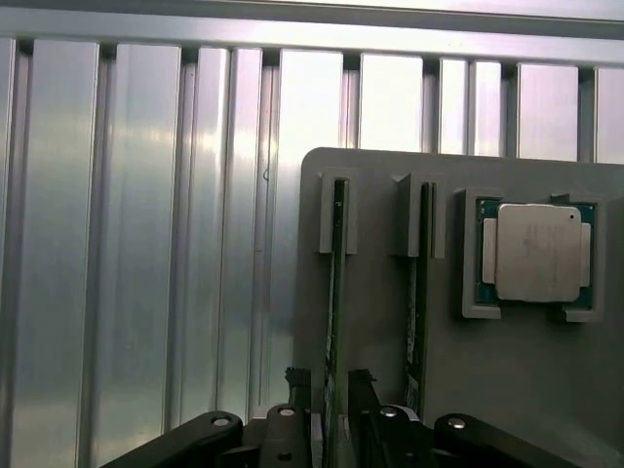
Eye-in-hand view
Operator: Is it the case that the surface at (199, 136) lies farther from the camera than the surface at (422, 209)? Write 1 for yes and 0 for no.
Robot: 1
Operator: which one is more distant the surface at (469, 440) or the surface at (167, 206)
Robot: the surface at (167, 206)
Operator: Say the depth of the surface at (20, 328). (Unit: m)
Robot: about 0.179 m
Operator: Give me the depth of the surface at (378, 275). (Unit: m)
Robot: about 0.178 m
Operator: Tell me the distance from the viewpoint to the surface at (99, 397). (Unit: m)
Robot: about 0.180 m
